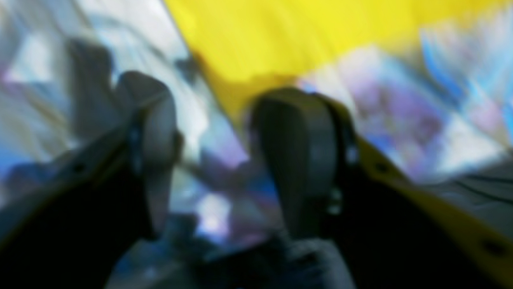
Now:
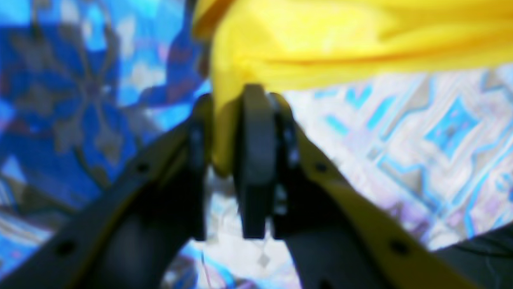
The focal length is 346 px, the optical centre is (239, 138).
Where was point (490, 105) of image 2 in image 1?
out of view
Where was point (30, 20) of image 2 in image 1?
out of view
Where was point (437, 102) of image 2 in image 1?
out of view
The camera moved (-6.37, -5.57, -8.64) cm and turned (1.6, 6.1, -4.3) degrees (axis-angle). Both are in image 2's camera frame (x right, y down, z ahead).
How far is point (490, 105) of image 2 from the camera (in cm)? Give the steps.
In image 1: out of view, so can't triangulate
Depth by eye ≈ 20.1 cm
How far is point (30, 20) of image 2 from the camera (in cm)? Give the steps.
In image 1: out of view, so can't triangulate
Depth by eye ≈ 12.8 cm
